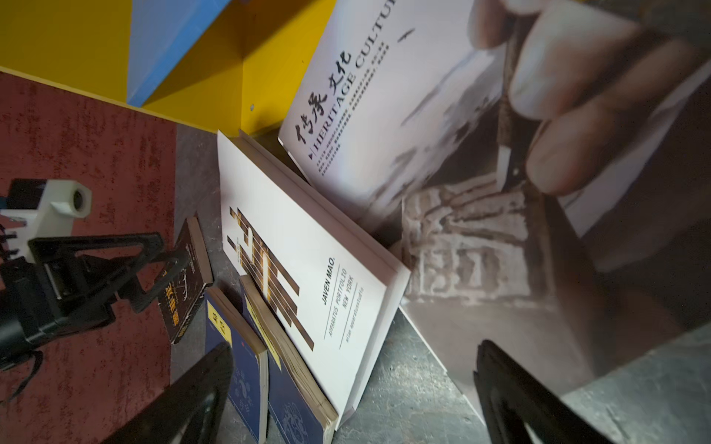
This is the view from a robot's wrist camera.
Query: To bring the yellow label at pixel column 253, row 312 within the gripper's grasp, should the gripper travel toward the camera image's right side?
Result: no
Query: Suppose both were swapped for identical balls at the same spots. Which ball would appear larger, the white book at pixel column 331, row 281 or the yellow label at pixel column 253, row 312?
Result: the white book
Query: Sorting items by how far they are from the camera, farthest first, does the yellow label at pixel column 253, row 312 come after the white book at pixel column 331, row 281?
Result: no
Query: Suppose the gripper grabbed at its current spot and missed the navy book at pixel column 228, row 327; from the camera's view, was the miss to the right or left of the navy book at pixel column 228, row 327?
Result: right
